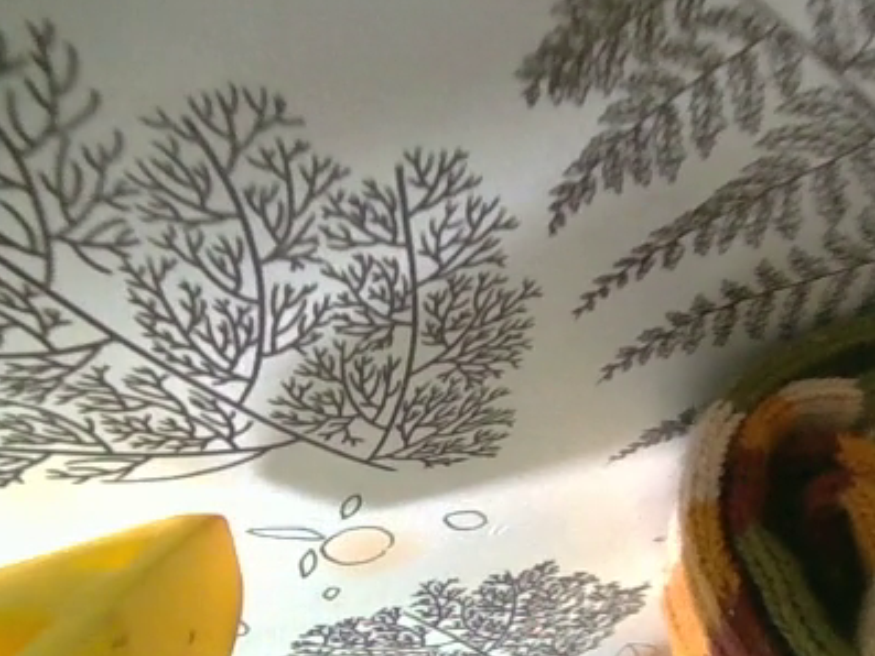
<question>Give the distance from the end effector fingertips to the fern-print cloth at (369, 111). Reply in plain English.</question>
<answer>It measures 5.4 cm.</answer>
